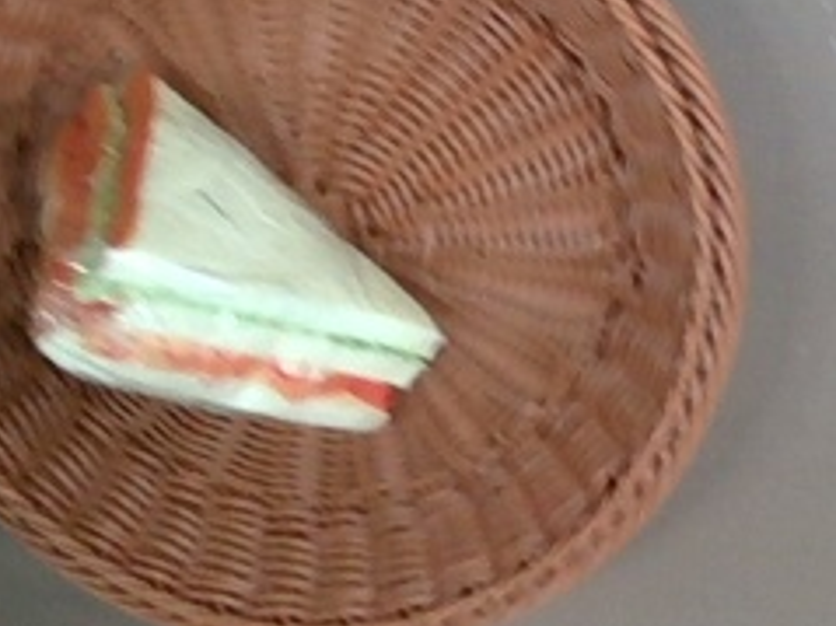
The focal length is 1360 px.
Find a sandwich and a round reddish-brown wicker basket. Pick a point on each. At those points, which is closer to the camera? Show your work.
Sandwich: at (222, 278), depth ≈ 39.7 cm
Round reddish-brown wicker basket: at (550, 120), depth ≈ 47.5 cm
Compare the depths: 39.7 < 47.5
Closer to the camera: sandwich
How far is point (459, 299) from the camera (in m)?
0.49
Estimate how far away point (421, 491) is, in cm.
50.8
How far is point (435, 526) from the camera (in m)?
0.50
